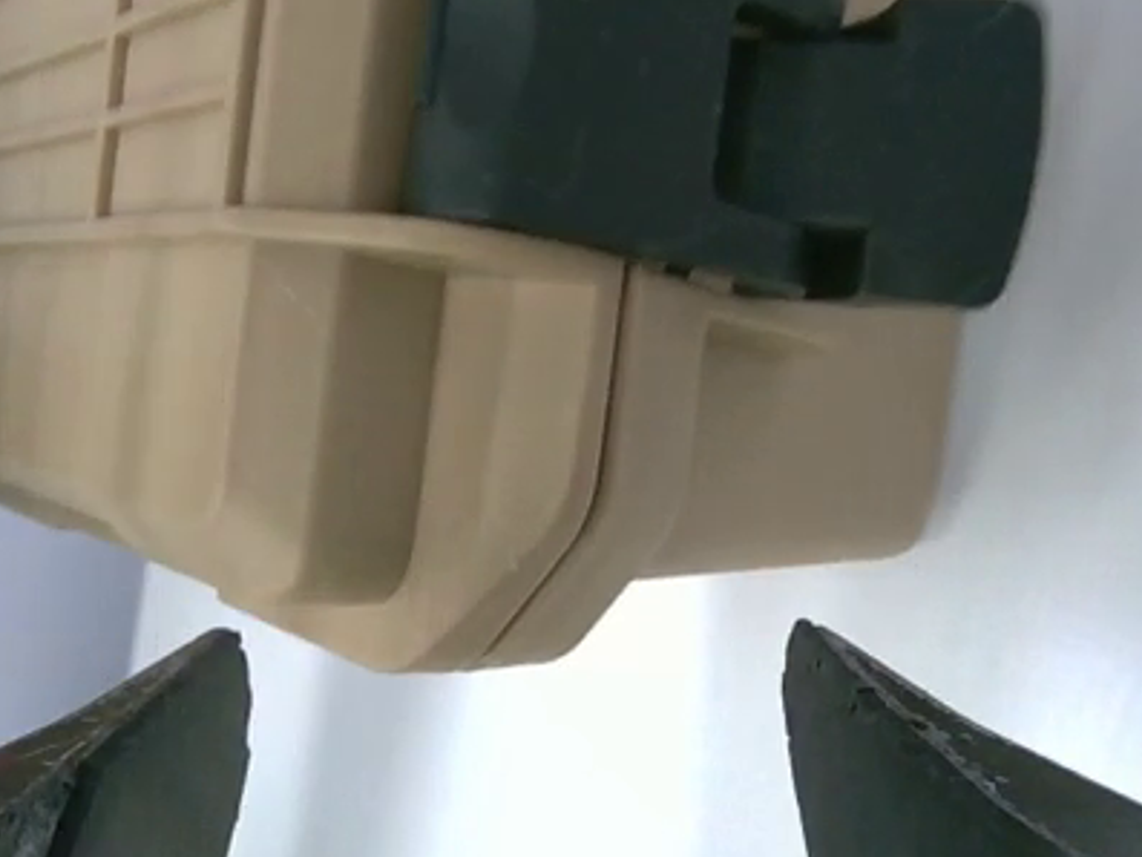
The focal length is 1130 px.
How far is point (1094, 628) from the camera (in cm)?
28.2
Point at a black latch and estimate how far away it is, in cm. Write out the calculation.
Pixel: (645, 90)
Endpoints: (433, 24), (1035, 166)
Apparent size = sqrt((1035 - 433)^2 + (166 - 24)^2) = 619 px
Actual size ≈ 9.4 cm
Distance from the camera = focal length * actual size / apparent size = 1130 * 9.4 / 619 = 17.2 cm
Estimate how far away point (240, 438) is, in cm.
16.8
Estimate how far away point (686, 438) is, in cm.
18.2
